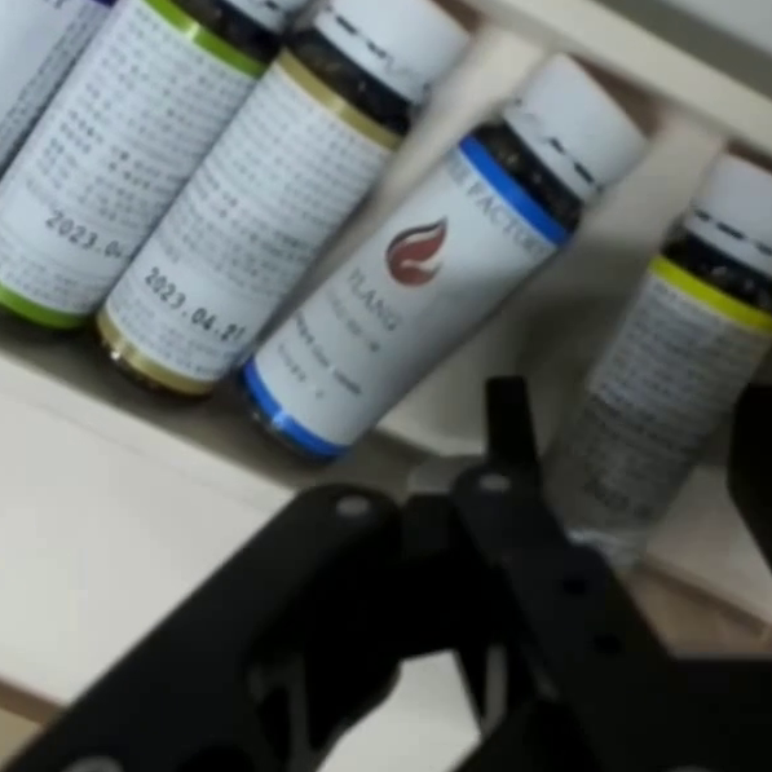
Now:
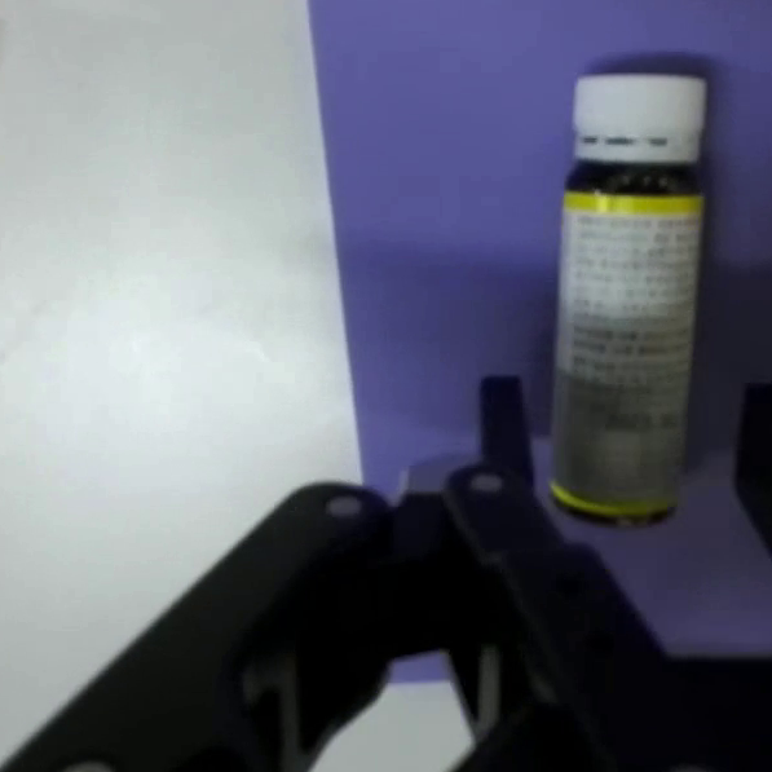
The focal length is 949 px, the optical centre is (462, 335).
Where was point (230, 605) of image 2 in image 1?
on the gripper
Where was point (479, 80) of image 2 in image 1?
out of view
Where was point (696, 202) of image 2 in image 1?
moved
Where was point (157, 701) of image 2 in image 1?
on the gripper
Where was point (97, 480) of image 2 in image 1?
out of view
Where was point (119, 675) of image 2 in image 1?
on the gripper
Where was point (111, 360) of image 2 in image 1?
out of view
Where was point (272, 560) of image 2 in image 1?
on the gripper
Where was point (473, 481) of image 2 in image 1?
on the gripper
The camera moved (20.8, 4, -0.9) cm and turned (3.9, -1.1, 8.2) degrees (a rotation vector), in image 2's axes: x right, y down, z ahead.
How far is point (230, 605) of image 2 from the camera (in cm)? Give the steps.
In image 1: it moves with the camera, so can't triangulate
Depth by eye: about 9.9 cm
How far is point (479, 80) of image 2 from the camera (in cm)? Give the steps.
In image 1: out of view, so can't triangulate
Depth by eye: about 17.6 cm
